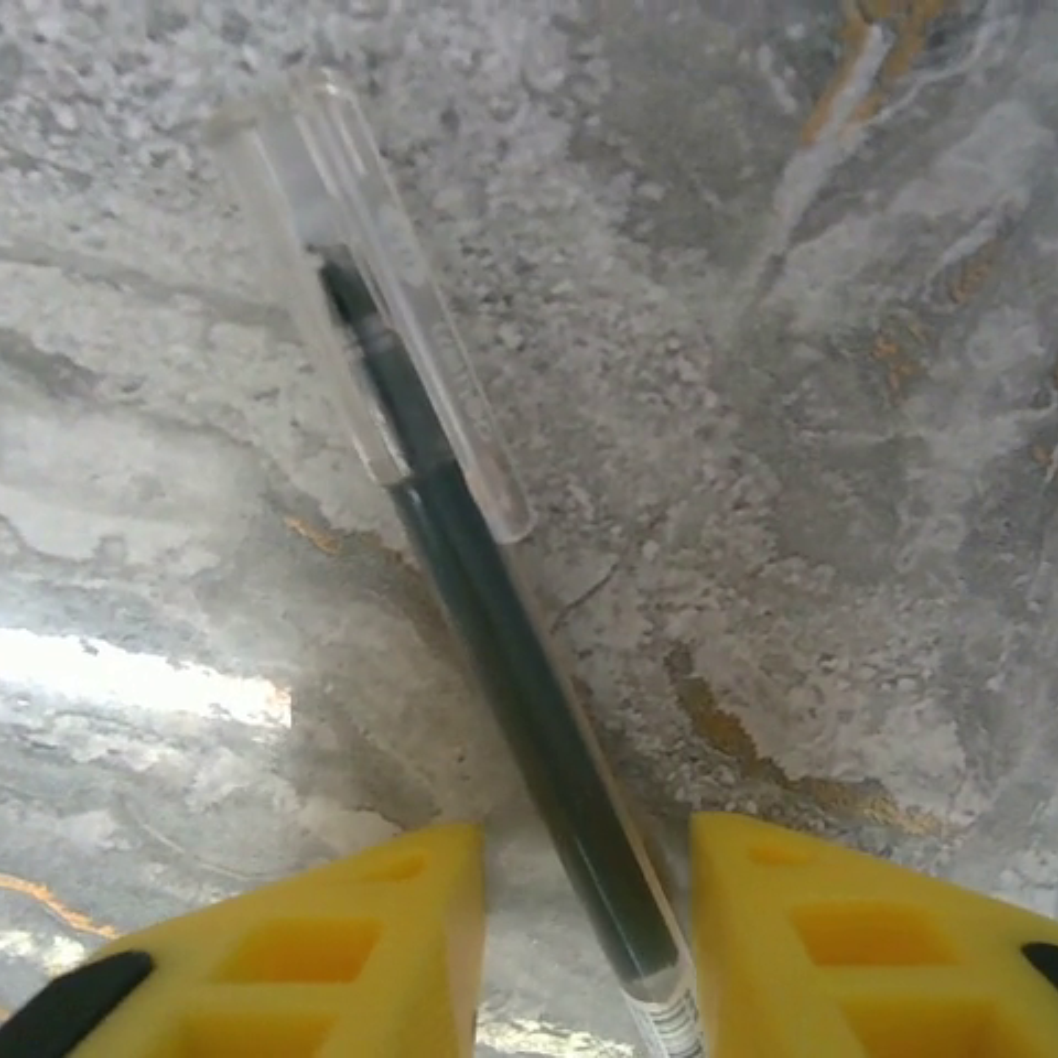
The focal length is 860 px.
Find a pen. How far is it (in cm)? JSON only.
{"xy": [300, 153], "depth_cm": 7.1}
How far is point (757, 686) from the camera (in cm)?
8.8
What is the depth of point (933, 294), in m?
0.076
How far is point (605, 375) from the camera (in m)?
0.077
